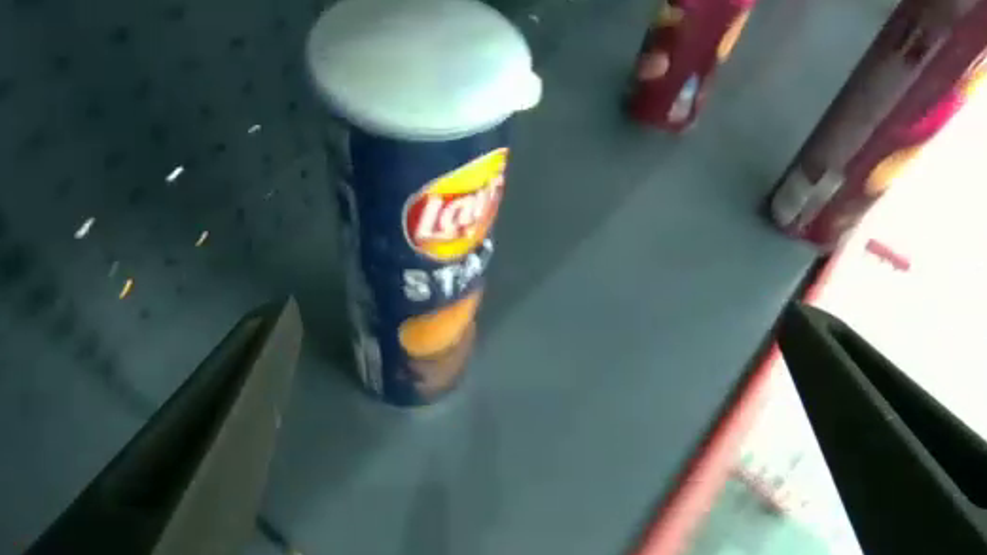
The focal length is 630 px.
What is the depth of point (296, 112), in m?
0.367
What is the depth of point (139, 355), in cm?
37.1
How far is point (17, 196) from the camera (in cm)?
27.5
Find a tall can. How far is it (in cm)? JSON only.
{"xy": [946, 35], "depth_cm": 33.7}
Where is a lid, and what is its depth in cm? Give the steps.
Pixel: (419, 59)
Edges: (311, 68), (531, 68)
Size in the image = 531 - 311 = 220 px
Actual size: about 7.1 cm
Depth = focal length * actual size / size in the image = 630 * 7.1 / 220 = 20.3 cm
